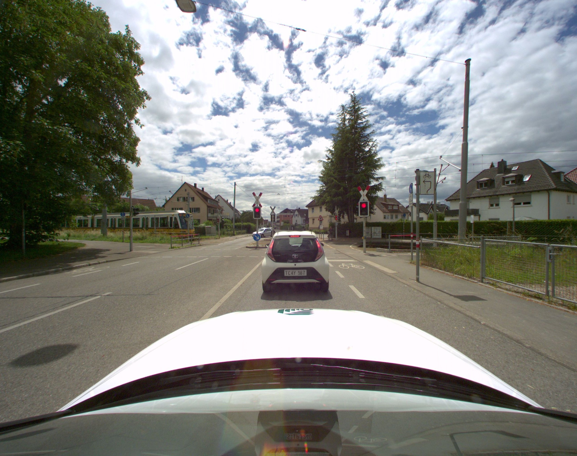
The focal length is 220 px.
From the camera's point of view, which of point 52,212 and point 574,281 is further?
point 52,212

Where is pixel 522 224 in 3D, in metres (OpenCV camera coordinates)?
(22.13, -0.23, 20.82)

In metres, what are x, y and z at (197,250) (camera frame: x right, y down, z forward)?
(-6.77, 1.69, 15.31)

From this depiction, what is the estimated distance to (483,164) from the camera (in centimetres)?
1424

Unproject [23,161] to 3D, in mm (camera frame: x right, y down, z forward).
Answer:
(-10349, -2456, 8314)

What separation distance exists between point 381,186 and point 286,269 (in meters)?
23.2

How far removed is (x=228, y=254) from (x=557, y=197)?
39.1 m

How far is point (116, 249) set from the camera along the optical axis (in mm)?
15171

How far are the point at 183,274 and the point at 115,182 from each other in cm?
1328

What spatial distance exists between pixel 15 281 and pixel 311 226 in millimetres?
52575

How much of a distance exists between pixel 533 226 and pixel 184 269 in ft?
97.8

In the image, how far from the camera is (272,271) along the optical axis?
4953 millimetres

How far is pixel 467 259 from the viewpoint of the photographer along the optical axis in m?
7.41

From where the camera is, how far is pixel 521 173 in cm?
3023

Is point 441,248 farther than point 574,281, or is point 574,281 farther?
point 441,248

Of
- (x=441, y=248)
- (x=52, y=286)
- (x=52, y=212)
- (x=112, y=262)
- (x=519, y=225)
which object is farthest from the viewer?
(x=519, y=225)

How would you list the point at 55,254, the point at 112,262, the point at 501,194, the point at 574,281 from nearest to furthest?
the point at 574,281
the point at 112,262
the point at 55,254
the point at 501,194

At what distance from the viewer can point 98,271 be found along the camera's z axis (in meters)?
8.27

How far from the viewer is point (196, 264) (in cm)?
941

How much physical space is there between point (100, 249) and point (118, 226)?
19.1 m

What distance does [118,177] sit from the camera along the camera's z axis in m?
16.9

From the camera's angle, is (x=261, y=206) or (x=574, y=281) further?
(x=261, y=206)

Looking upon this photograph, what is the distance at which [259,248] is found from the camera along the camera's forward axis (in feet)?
54.7
